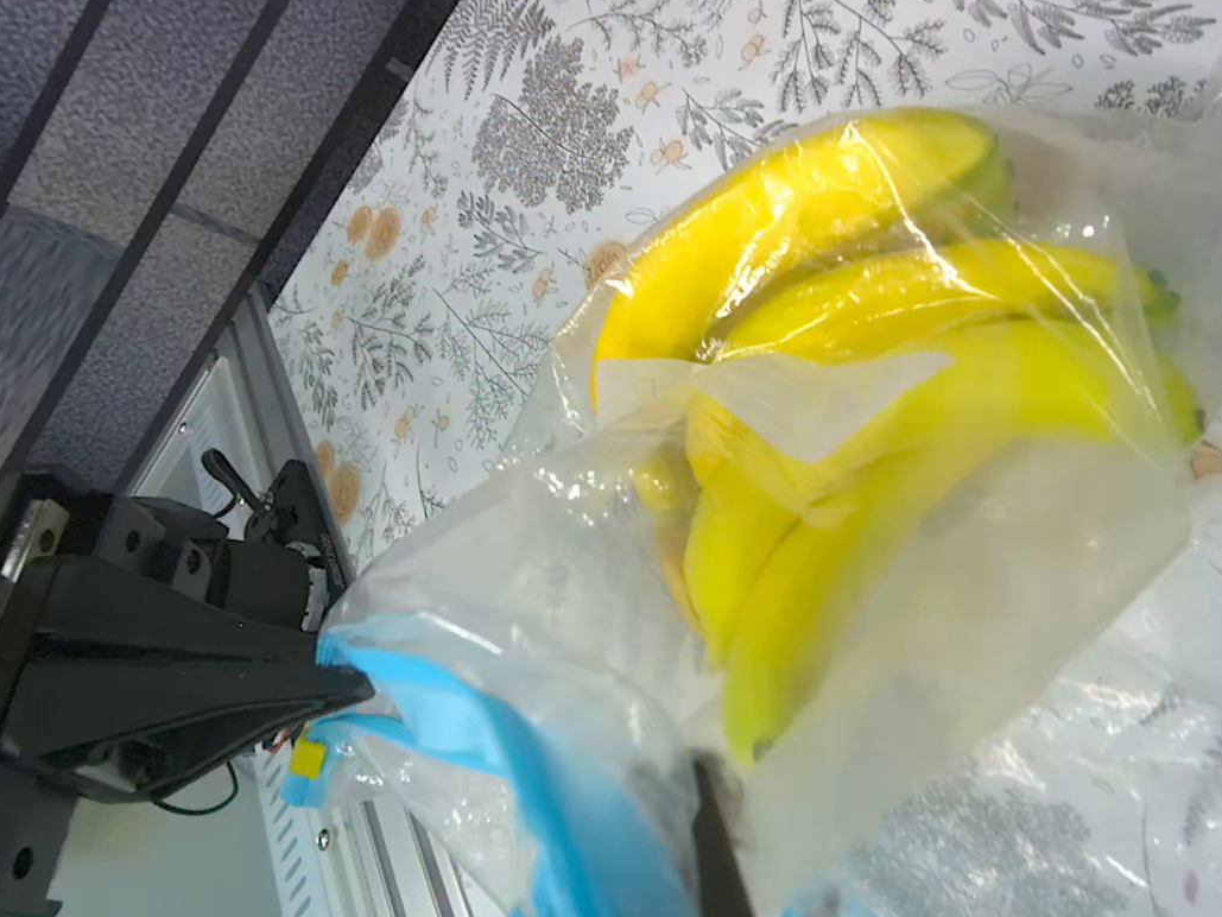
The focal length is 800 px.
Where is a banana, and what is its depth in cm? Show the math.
Pixel: (835, 185)
Edge pixels: (606, 318), (983, 125)
Size in pixels = √((983 − 606)² + (318 − 125)²) = 424 px
Physical size ≈ 13.3 cm
Distance = focal length × physical size ÷ size in pixels = 800 × 13.3 ÷ 424 = 25.1 cm
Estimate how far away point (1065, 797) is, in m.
0.239
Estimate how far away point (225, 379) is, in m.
0.676
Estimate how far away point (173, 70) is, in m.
0.592
